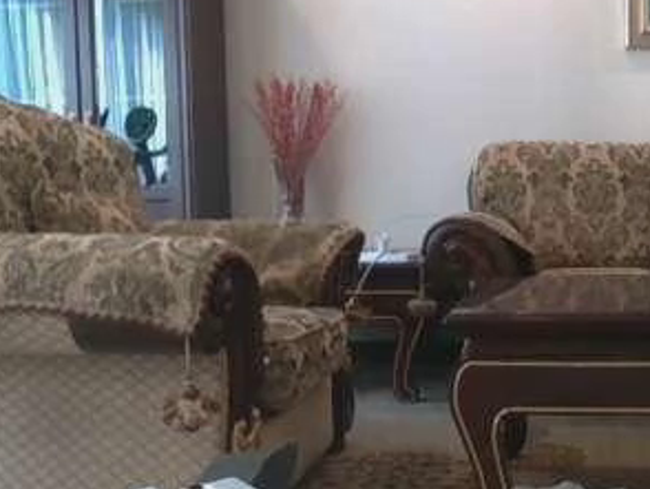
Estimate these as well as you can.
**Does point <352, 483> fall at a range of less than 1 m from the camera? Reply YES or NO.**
NO

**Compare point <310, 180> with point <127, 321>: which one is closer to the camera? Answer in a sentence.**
Point <127, 321> is the nearer one.

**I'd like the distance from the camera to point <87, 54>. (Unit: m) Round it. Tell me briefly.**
Roughly 3.9 m.

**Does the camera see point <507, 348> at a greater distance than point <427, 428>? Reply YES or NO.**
NO

